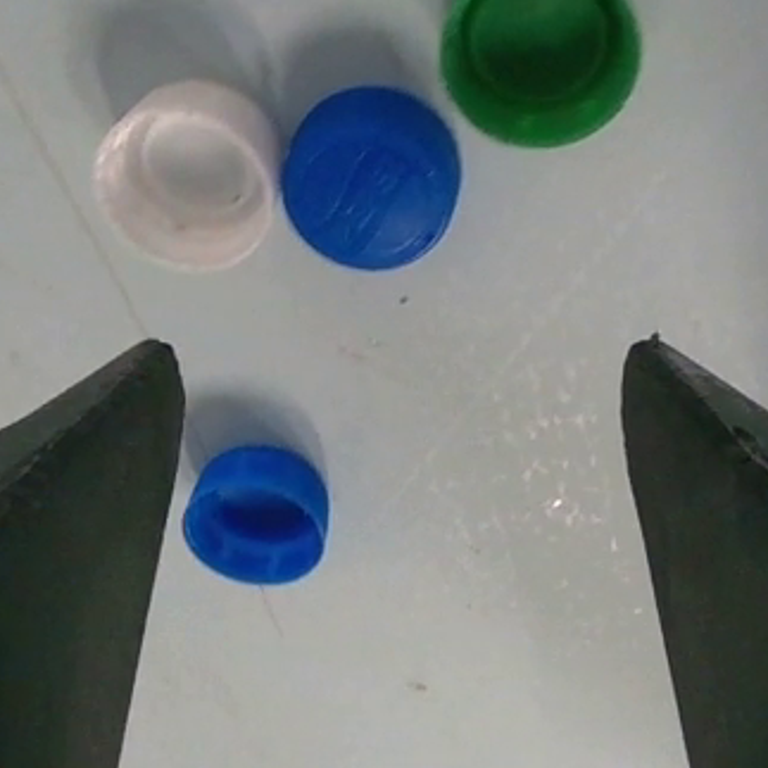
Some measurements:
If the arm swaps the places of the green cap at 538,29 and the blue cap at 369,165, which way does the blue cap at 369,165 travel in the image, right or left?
right

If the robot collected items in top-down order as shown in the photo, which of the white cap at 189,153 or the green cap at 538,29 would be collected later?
the white cap

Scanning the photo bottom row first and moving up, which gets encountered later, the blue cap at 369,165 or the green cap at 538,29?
the green cap

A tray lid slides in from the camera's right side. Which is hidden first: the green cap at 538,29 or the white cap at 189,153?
the green cap

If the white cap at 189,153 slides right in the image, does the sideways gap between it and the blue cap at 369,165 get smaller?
yes

